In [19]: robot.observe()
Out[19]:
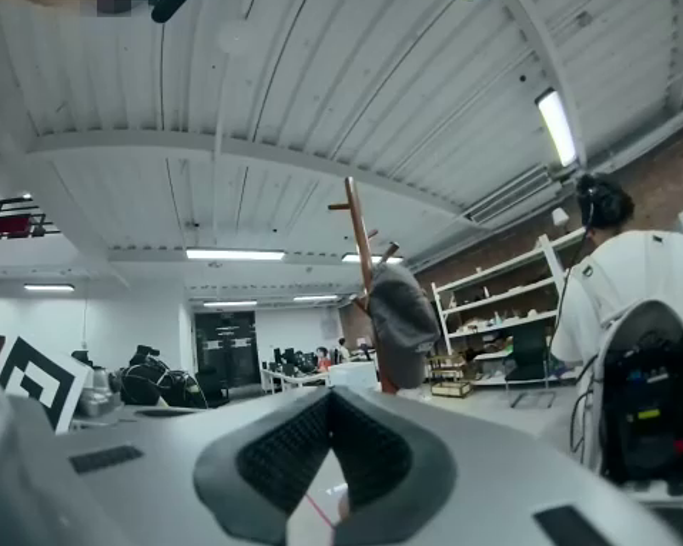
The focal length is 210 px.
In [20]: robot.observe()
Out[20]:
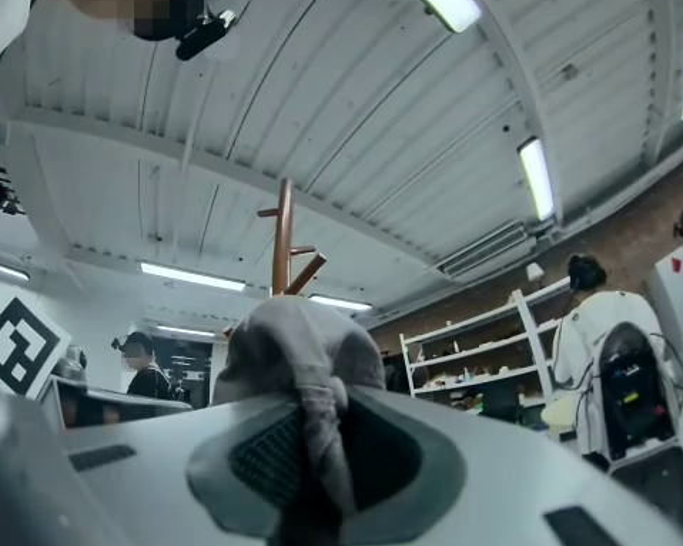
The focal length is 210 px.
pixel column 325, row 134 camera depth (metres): 1.43
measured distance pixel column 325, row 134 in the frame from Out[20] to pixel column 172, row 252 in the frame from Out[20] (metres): 2.04
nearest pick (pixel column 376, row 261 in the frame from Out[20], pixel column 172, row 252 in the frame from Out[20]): pixel column 172, row 252 in the frame from Out[20]
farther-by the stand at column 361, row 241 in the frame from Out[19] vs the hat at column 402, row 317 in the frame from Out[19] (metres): 0.14
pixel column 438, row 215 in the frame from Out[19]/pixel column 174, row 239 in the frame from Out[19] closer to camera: pixel column 174, row 239 in the frame from Out[19]
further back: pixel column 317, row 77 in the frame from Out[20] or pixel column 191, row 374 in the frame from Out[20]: pixel column 191, row 374 in the frame from Out[20]
